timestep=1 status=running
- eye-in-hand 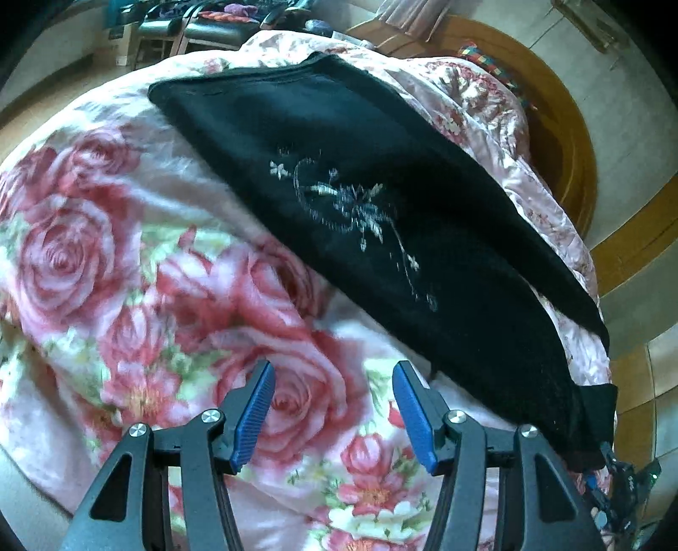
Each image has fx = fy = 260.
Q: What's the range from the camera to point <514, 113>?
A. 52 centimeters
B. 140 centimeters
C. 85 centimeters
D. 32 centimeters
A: C
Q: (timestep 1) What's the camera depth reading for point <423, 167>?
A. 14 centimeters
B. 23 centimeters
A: B
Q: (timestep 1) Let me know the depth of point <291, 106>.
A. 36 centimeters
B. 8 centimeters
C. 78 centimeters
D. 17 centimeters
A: D
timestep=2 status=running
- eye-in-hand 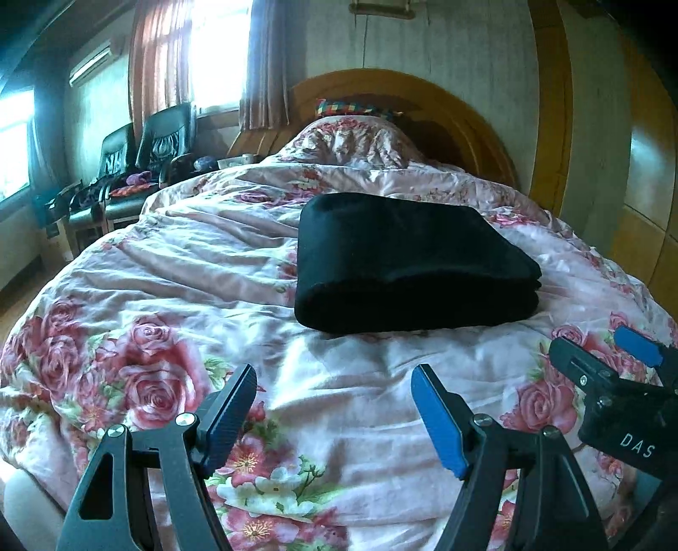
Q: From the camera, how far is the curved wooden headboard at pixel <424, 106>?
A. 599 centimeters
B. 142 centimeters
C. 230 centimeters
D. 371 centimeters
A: B
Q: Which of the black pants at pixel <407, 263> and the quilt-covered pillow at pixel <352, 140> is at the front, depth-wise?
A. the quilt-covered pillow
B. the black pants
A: B
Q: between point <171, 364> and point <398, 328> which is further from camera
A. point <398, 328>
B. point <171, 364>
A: A
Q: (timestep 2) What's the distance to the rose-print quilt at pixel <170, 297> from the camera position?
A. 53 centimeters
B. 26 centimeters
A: B
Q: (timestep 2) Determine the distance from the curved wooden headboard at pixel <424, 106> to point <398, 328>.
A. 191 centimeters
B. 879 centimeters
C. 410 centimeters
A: A
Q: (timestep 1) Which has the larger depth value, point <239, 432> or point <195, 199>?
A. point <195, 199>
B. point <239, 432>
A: A
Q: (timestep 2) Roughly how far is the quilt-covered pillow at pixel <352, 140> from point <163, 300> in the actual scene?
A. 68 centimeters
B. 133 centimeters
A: B
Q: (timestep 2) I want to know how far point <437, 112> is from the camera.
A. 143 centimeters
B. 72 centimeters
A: A
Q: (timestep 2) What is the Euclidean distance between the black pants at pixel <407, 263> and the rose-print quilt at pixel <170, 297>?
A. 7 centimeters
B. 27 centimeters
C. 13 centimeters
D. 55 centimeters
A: B
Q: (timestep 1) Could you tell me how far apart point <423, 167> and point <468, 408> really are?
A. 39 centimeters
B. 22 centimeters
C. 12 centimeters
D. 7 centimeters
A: B
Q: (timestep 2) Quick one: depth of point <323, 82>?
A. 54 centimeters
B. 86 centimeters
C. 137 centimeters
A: C
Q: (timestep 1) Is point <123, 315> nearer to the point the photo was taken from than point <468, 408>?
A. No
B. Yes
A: B
